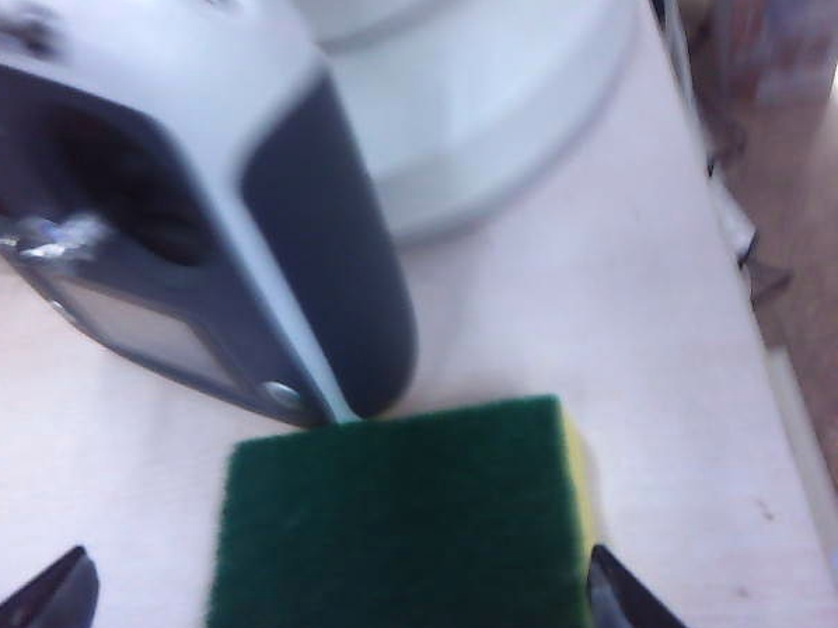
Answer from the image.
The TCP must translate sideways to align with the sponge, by 1.8 cm right.
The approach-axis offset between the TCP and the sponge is 5.0 cm.
